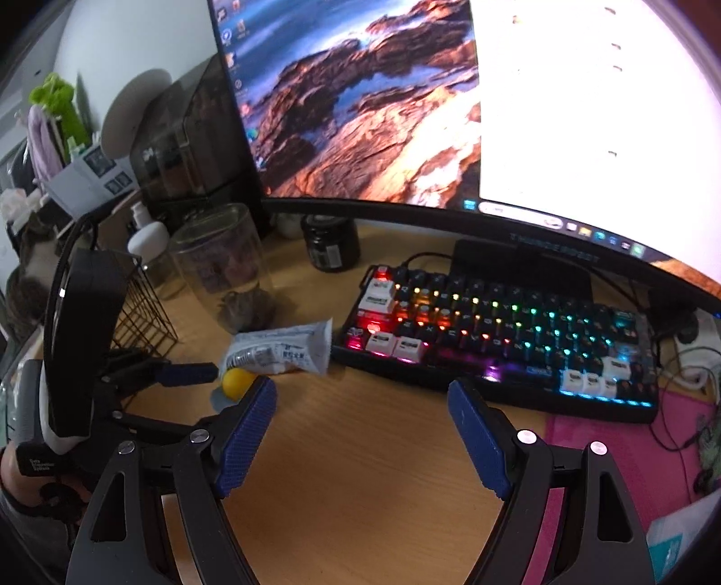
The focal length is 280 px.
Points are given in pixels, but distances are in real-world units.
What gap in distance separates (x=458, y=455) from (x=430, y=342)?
9.2 centimetres

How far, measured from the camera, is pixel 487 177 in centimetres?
15.6

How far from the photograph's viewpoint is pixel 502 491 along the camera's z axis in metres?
0.057

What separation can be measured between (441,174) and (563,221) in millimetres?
93

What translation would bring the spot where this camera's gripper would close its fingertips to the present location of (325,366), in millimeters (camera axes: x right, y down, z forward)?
(-30, 17, 99)

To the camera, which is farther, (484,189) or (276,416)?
(276,416)

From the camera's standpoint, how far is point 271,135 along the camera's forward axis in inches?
8.08

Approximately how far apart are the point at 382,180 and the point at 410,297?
10.7cm

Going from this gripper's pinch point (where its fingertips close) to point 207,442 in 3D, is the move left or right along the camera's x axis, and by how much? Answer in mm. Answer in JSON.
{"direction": "left", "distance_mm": 47}

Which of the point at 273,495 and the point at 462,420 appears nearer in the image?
the point at 462,420

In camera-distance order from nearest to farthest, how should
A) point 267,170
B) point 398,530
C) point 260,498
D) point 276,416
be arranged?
1. point 398,530
2. point 260,498
3. point 276,416
4. point 267,170

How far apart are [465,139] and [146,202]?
1.850 ft

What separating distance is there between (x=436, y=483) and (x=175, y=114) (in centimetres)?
51.3

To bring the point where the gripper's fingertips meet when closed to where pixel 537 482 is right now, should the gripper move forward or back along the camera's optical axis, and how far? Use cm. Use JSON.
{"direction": "back", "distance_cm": 8.0}

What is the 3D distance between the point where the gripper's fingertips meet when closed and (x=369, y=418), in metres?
0.090

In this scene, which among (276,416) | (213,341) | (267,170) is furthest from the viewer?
(213,341)

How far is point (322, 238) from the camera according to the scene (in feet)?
1.008

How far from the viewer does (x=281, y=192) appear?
25.0 centimetres

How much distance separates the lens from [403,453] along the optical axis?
0.177 m

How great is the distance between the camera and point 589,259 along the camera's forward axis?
5.83 inches

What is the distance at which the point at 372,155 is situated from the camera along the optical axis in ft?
0.602

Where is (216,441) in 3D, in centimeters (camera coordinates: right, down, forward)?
(-4.3, 4.2, 6.8)

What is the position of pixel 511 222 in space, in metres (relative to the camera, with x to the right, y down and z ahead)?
(0.107, -0.056, 0.169)

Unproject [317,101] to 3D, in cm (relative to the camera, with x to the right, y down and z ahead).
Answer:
(-3.2, -15.0, 16.7)

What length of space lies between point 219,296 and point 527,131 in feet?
0.891

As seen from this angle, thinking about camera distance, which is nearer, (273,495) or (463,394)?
(463,394)

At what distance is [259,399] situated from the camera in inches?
3.78
